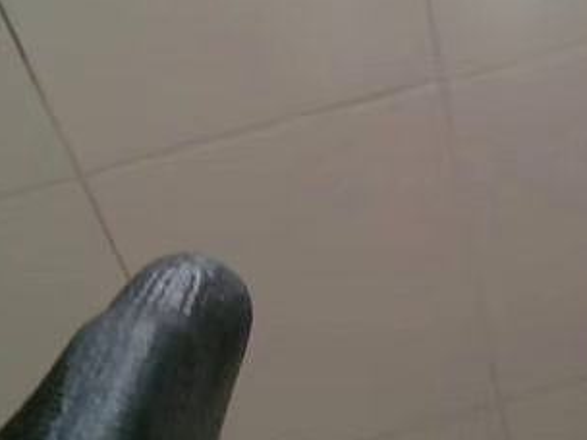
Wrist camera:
viewer distance to the spot at (416,261)	49.3 cm
viewer distance to the spot at (138,110)	42.8 cm
viewer distance to the spot at (234,180)	45.3 cm
viewer distance to the spot at (66,116)	42.9 cm
